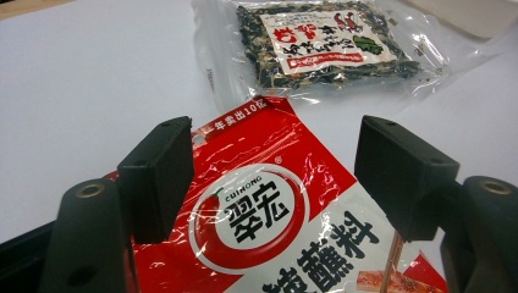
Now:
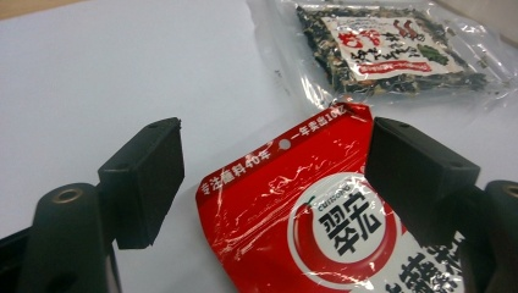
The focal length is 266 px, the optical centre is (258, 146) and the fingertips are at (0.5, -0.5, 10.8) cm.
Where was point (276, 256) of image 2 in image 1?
[177, 247]
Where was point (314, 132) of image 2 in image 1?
[230, 126]
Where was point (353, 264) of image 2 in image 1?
[250, 250]
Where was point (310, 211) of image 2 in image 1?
[217, 202]
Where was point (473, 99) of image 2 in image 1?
[404, 87]
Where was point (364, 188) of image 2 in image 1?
[278, 178]
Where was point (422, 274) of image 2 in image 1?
[321, 258]
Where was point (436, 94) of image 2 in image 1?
[365, 83]
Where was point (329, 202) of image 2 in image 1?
[238, 192]
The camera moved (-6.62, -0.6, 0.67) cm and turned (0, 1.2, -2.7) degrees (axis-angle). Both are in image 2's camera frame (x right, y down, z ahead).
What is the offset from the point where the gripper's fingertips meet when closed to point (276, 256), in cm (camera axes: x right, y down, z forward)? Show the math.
In image 1: (177, 247)
Lens distortion: small
Corrected for the turn = (177, 247) rotated by (0, -1.2, 2.7) degrees = (166, 244)
Parallax in x = 166 - 276 = -110 px
Pixels from centre = 166 - 258 = -92 px
Depth = (focal length * move right - pixels from centre * move ahead) / parallax = (266 * (-6.62) - (-92) * 0.67) / (-110) = (-1760.92 - (-61.64)) / (-110) = -1699.28 / (-110) = 15.4 cm
Right of the camera = (x - centre x) * depth / focal length = (276 - 258) * 15.4 / 266 = 1.0 cm
Down from the camera = (y - centre y) * depth / focal length = (256 - 146) * 15.4 / 266 = 6.4 cm
From the fingertips = (right, down, depth) - fingertips = (1.0, 6.4, 15.4) - (0.5, -0.5, 10.8) = (0.5, 6.9, 4.6) cm
Between the fingers? no
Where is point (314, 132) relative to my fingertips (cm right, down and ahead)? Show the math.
In image 1: (230, 126)
Lens distortion: small
Corrected for the turn = (230, 126) rotated by (0, -1.2, 2.7) degrees = (225, 125)
Parallax in x = 225 - 314 = -89 px
Pixels from centre = 225 - 258 = -33 px
Depth = (focal length * move right - pixels from centre * move ahead) / parallax = (266 * (-6.62) - (-33) * 0.67) / (-89) = (-1760.92 - (-22.11)) / (-89) = -1738.81 / (-89) = 19.5 cm
Right of the camera = (x - centre x) * depth / focal length = (314 - 258) * 19.5 / 266 = 4.1 cm
Down from the camera = (y - centre y) * depth / focal length = (132 - 146) * 19.5 / 266 = -1.0 cm
From the fingertips = (right, down, depth) - fingertips = (4.1, -1.0, 19.5) - (0.5, -0.5, 10.8) = (3.6, -0.5, 8.7) cm
Between the fingers? no
